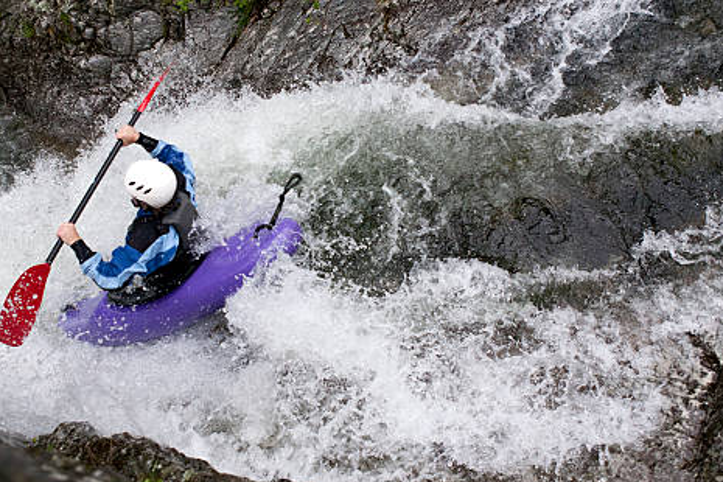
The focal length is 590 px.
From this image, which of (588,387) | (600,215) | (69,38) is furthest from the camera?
(69,38)

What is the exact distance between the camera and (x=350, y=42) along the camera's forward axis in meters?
5.82

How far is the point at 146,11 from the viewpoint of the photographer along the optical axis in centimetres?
615

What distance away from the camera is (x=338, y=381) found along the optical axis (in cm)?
433

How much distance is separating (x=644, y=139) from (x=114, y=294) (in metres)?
4.45

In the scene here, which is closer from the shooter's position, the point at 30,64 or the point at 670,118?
the point at 670,118

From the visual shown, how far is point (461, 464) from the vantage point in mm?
3809

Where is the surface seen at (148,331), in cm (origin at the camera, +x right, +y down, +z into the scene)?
(-174, 74, 474)

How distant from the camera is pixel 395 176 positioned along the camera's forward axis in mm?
5271

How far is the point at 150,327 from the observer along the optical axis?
185 inches

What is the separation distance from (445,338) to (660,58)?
308 centimetres

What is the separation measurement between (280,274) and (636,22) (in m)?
3.79

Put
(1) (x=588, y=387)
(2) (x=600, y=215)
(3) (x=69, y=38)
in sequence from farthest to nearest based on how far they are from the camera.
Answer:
(3) (x=69, y=38) → (2) (x=600, y=215) → (1) (x=588, y=387)

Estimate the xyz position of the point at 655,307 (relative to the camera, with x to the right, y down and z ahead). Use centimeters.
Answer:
(209, 47, 428)

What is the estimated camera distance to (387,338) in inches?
177

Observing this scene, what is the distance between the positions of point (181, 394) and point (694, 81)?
16.1ft

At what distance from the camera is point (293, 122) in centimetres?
582

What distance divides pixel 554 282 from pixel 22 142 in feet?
18.8

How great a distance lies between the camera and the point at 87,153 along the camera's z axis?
628 centimetres

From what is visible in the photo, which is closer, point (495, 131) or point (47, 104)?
point (495, 131)

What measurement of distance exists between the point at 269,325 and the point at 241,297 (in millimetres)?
322

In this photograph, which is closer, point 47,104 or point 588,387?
point 588,387

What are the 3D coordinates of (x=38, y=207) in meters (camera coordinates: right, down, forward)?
(-3.33, -0.34, 5.95)
